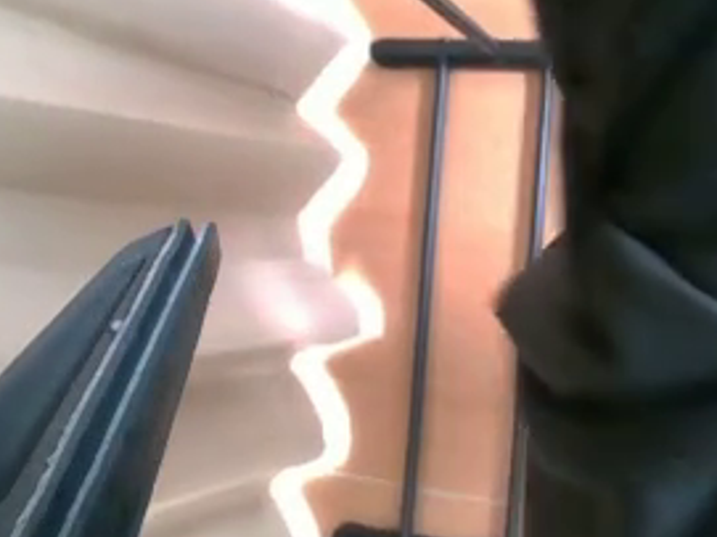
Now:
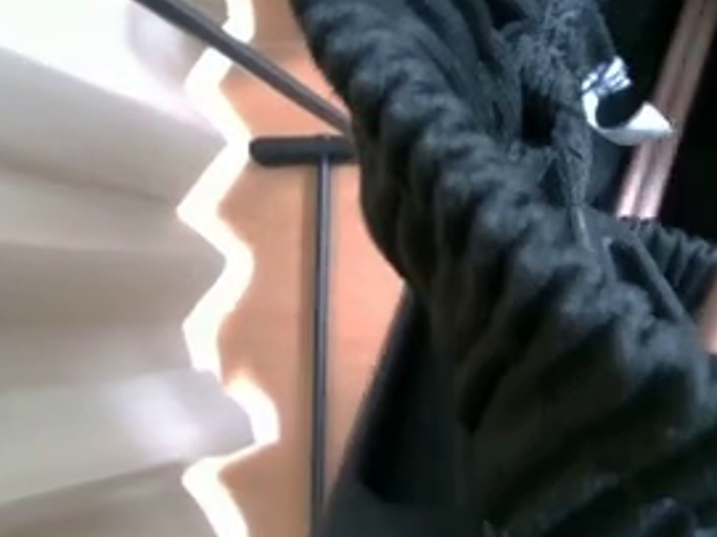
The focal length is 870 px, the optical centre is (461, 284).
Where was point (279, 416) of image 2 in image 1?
[384, 312]
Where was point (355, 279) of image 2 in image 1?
[466, 183]
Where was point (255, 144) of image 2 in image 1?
[376, 44]
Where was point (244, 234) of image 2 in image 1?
[360, 133]
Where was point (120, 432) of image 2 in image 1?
[240, 311]
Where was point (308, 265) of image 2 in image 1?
[421, 167]
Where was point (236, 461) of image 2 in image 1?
[342, 351]
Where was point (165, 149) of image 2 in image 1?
[289, 44]
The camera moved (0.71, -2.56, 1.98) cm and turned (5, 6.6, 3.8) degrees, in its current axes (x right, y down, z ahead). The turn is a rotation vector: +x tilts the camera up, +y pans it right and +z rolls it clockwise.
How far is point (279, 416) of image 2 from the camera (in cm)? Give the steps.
Match in image 1: (384, 312)
Lens distortion: small
Corrected for the turn = (384, 312) rotated by (-5, -6.6, -3.8) degrees = (285, 398)
Parallax in y = 398 − 416 = -18 px
Pixels from centre = 398 − 284 = 114 px
Depth = (focal length × move down − pixels from centre × move ahead) / parallax = (870 × (-2.56) − 114 × 1.98) / (-18) = (-2227.2 − 225.72) / (-18) = -2452.92 / (-18) = 136.3 cm
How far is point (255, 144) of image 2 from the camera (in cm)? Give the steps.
Match in image 1: (376, 44)
Lens distortion: small
Corrected for the turn = (376, 44) rotated by (-5, -6.6, -3.8) degrees = (263, 130)
Parallax in y = 130 − 144 = -14 px
Pixels from centre = 130 − 284 = -154 px
Depth = (focal length × move down − pixels from centre × move ahead) / parallax = (870 × (-2.56) − (-154) × 1.98) / (-14) = (-2227.2 − (-304.92)) / (-14) = -1922.28 / (-14) = 137.3 cm
